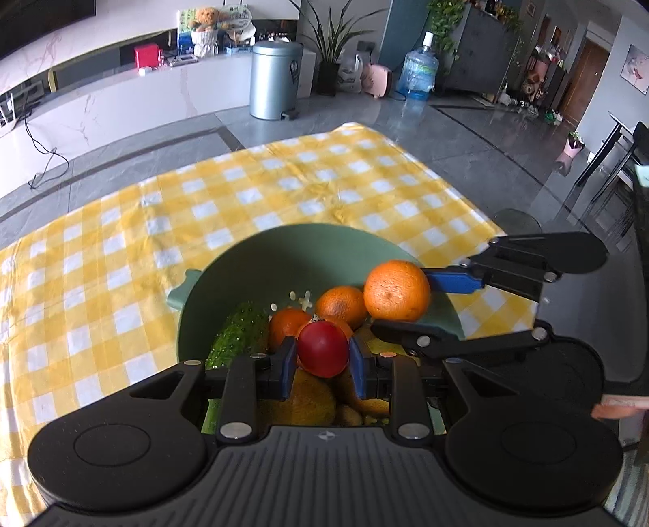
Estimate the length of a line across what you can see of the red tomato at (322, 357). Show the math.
Physical span ≈ 2.9 cm
Edges: (322, 320), (322, 378)
Apparent span = 378 − 320 = 58 px
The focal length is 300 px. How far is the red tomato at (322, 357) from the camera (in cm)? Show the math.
Depth = focal length × physical span ÷ apparent span = 300 × 2.9 ÷ 58 = 15.0 cm
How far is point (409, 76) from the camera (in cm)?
192.4
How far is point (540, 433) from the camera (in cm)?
5.0
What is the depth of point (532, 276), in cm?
14.0
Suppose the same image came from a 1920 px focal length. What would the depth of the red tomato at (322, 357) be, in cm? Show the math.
Depth = focal length × physical span ÷ apparent span = 1920 × 2.9 ÷ 58 = 96.0 cm
